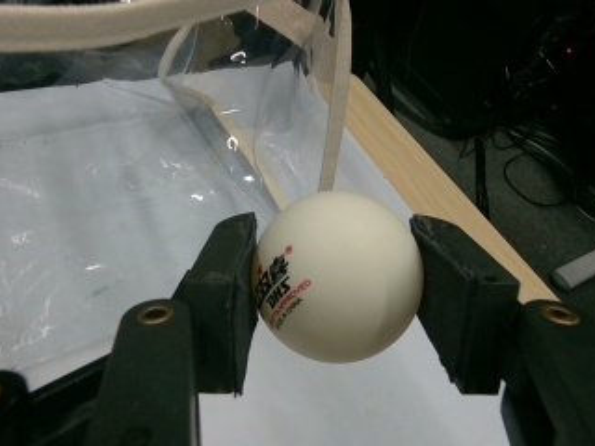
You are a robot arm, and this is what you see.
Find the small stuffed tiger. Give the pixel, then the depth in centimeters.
No small stuffed tiger in this image
How far away from the viewer does the point at (155, 99) sit? (Unit: centimeters)
Around 39.8 centimeters
Give the pixel coordinates of the white ball.
(339, 275)
Find the distance between the point at (86, 142) and the camera. (Unit: centimeters)
Around 35.6 centimeters
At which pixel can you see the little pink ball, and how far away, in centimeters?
No little pink ball in view
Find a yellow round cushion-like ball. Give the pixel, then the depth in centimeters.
Not found
